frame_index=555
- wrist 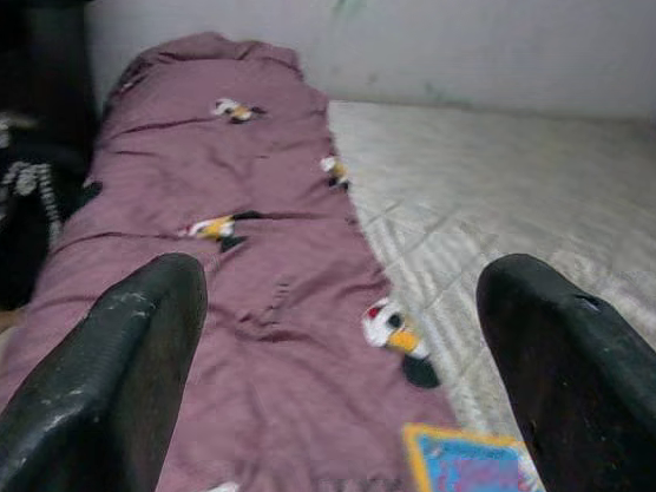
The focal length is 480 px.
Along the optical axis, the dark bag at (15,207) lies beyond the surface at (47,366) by 910 millimetres.
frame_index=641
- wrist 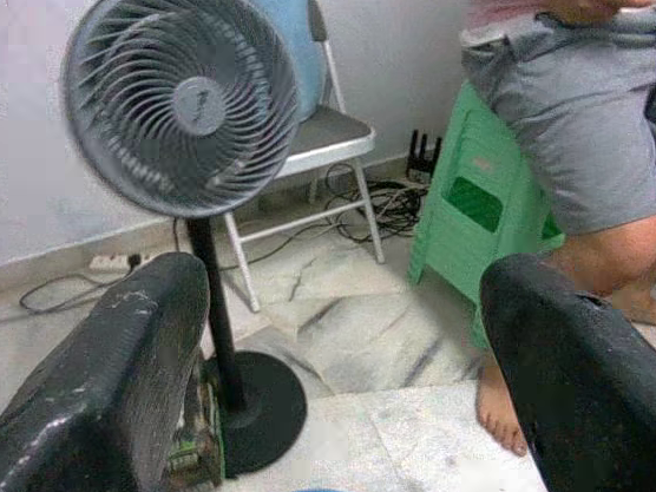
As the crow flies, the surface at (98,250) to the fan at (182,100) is 935 millimetres.
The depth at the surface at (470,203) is 1115 millimetres.
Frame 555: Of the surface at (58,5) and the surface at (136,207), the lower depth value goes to the surface at (136,207).
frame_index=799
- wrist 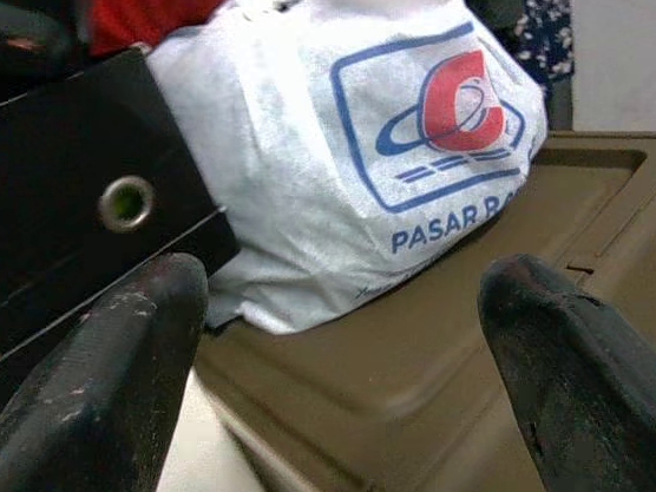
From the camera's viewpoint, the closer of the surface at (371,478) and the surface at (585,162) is the surface at (371,478).
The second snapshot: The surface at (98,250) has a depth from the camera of 1302 millimetres.
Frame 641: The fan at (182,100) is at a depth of 513 millimetres.
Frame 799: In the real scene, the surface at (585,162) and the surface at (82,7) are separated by 389 millimetres, point to point.
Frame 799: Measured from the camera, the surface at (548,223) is 363 millimetres away.
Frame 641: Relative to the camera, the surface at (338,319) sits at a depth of 1168 millimetres.
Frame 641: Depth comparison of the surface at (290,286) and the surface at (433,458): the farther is the surface at (290,286).
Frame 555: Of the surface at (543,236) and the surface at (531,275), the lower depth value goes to the surface at (531,275).
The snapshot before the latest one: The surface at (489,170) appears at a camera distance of 1000 millimetres.
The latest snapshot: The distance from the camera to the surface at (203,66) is 309 millimetres.
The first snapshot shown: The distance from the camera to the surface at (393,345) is 574 millimetres.
